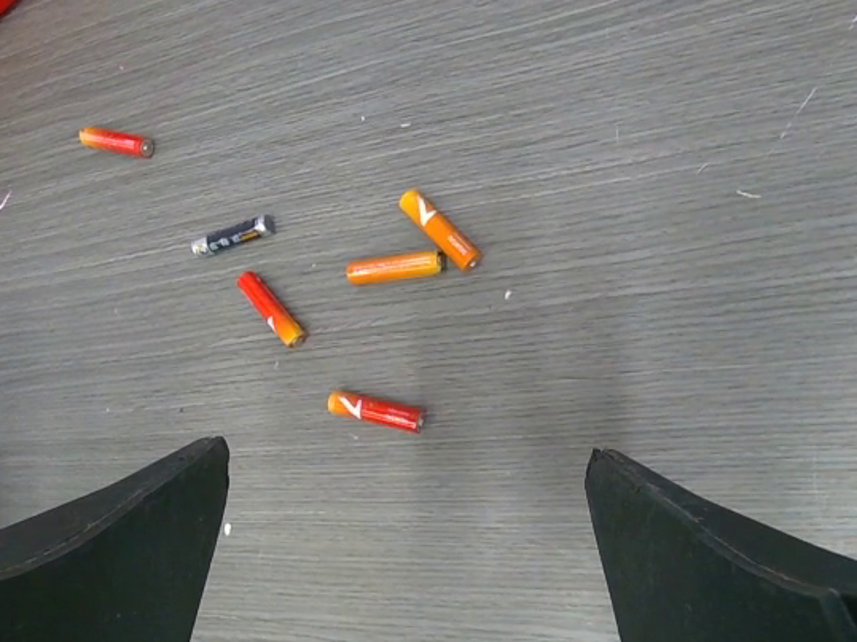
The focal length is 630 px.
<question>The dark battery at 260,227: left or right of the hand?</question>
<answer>left</answer>
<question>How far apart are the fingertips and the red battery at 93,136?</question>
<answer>roughly 28.4 cm</answer>
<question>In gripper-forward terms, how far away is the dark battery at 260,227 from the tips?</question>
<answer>roughly 15.8 cm</answer>
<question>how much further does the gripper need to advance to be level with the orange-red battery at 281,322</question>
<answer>roughly 12.0 cm</answer>
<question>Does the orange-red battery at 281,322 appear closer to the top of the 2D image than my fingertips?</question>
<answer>yes</answer>
